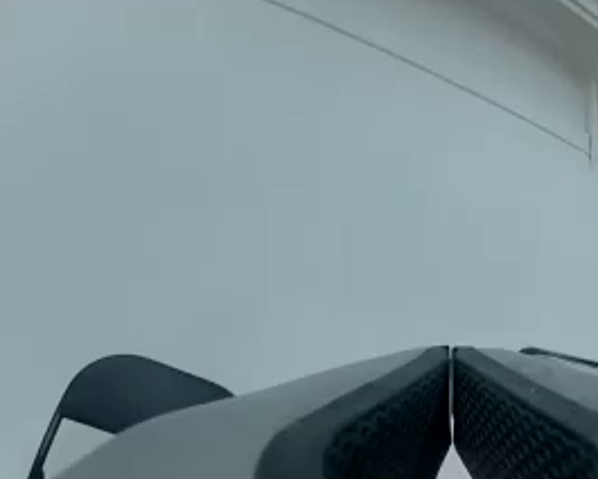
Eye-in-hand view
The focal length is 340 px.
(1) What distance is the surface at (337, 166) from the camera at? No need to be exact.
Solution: 124 centimeters.
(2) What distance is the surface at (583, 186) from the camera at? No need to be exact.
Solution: 127 centimeters.
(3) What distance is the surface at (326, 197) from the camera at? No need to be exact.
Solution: 122 centimeters.
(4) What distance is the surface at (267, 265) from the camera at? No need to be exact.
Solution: 117 centimeters.
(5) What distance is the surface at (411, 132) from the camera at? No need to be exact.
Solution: 128 centimeters.
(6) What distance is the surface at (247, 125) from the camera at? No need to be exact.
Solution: 126 centimeters.
